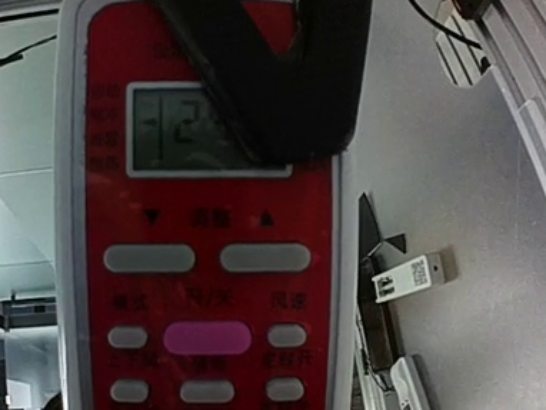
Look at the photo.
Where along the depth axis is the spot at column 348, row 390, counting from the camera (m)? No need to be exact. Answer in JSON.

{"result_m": 0.08}

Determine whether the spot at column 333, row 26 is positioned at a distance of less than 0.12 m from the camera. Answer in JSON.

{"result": true}

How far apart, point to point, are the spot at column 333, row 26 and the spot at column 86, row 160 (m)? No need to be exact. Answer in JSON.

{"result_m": 0.04}

